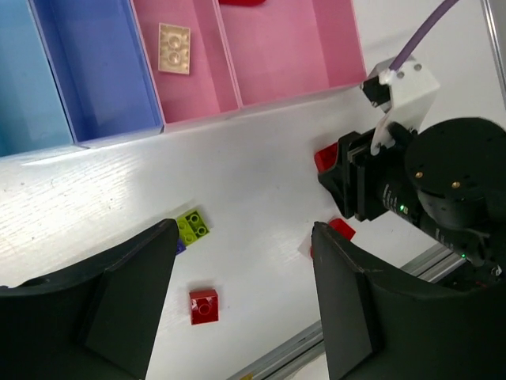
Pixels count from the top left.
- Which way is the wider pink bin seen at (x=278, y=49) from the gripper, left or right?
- right
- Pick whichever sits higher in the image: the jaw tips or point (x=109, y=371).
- the jaw tips
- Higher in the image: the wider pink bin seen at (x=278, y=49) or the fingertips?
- the wider pink bin seen at (x=278, y=49)
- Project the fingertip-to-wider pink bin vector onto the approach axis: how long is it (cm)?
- ~29.2 cm
